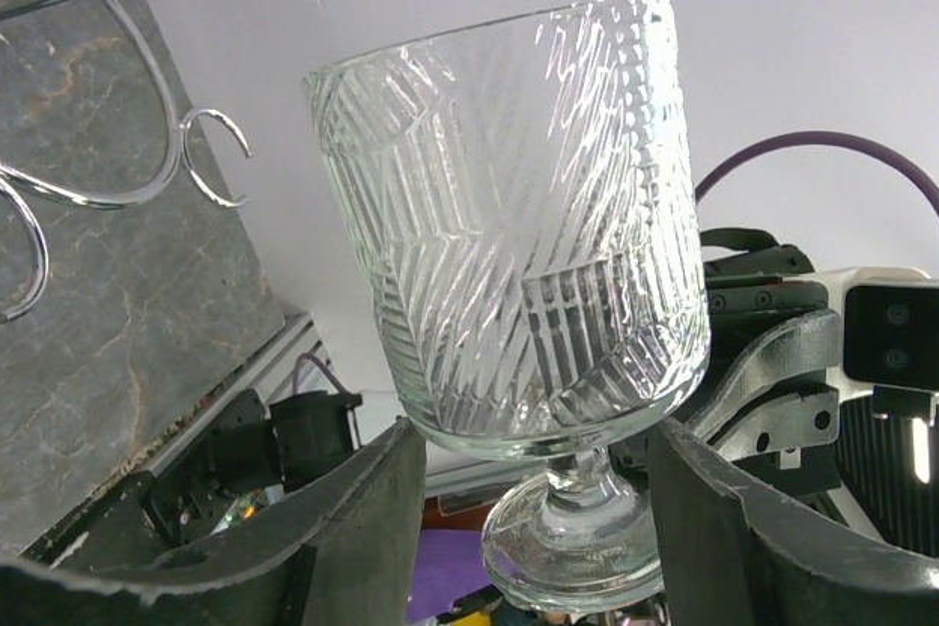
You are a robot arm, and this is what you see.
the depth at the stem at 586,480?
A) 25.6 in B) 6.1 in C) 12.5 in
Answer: B
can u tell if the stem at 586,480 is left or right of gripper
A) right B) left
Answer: A
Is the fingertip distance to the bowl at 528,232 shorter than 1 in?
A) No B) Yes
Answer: A
